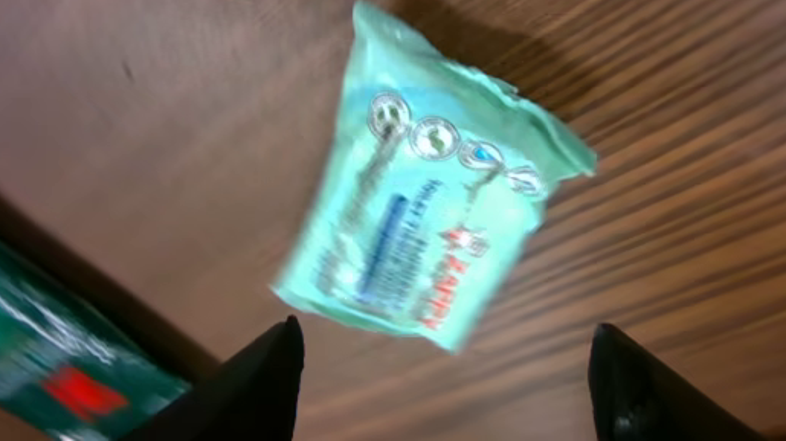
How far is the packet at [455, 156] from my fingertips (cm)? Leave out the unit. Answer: 6.5
